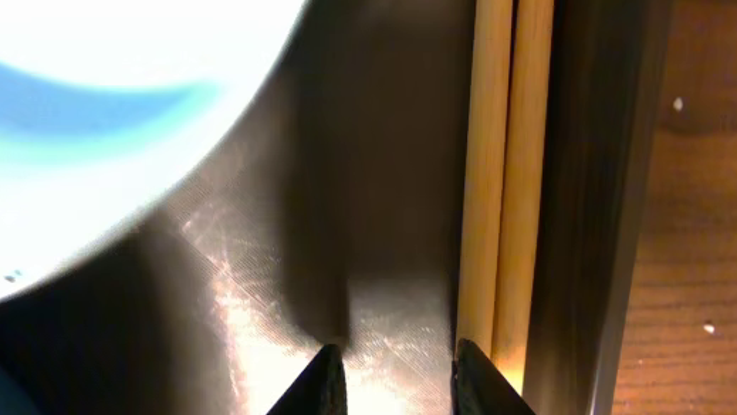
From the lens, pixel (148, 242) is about 10.0 cm away.
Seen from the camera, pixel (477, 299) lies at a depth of 9.5 cm.
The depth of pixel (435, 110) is 9.3 cm.
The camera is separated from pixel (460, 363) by 8.3 cm.
